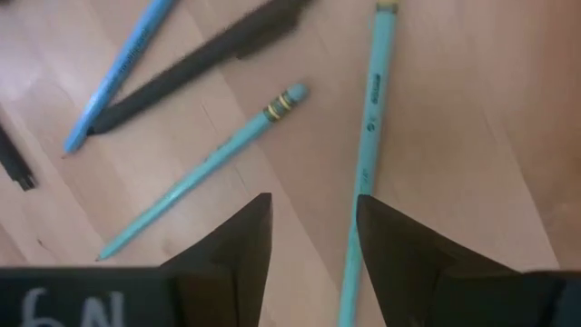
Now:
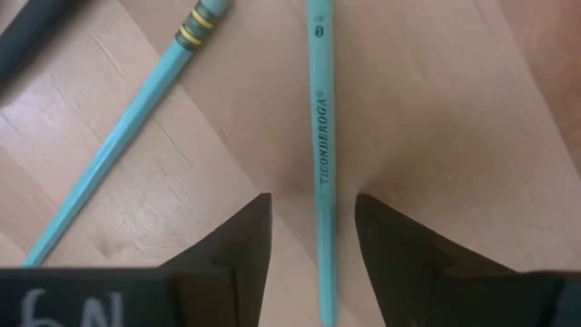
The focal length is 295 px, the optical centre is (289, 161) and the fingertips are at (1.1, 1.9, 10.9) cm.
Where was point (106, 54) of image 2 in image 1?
[206, 111]
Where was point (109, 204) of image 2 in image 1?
[180, 217]
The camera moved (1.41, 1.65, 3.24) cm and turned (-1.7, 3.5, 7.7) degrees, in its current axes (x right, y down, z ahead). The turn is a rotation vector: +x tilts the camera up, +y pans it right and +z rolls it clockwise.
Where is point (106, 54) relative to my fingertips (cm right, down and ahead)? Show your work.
Match in image 1: (206, 111)
Lens distortion: small
With the camera's turn undone = (206, 111) rotated by (1.7, -3.5, -7.7) degrees = (179, 114)
Disparity in x = 179 - 106 = 73 px
Pixels from centre = 179 - 289 = -110 px
Depth = (focal length × move right - pixels from centre × move ahead) / disparity = (295 × 1.41 - (-110) × 3.24) / 73 = (415.95 - (-356.4)) / 73 = 772.35 / 73 = 10.6 cm
Right of the camera = (x - centre x) × depth / focal length = (106 - 289) × 10.6 / 295 = -6.6 cm
Down from the camera = (y - centre y) × depth / focal length = (54 - 161) × 10.6 / 295 = -3.8 cm
Offset = (right, down, depth) - fingertips = (-6.6, -3.8, 10.6) - (1.1, 1.9, 10.9) = (-7.7, -5.7, -0.3) cm
Between the fingers? no
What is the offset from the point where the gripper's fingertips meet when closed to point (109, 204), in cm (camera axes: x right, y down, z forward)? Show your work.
Match in image 1: (180, 217)
Lens distortion: small
With the camera's turn undone = (180, 217) rotated by (1.7, -3.5, -7.7) degrees = (168, 225)
Disparity in x = 168 - 109 = 59 px
Pixels from centre = 168 - 289 = -121 px
Depth = (focal length × move right - pixels from centre × move ahead) / disparity = (295 × 1.41 - (-121) × 3.24) / 59 = (415.95 - (-392.04)) / 59 = 807.99 / 59 = 13.7 cm
Right of the camera = (x - centre x) × depth / focal length = (109 - 289) × 13.7 / 295 = -8.4 cm
Down from the camera = (y - centre y) × depth / focal length = (204 - 161) × 13.7 / 295 = 2.0 cm
Offset = (right, down, depth) - fingertips = (-8.4, 2.0, 13.7) - (1.1, 1.9, 10.9) = (-9.5, 0.1, 2.8) cm
Between the fingers? no
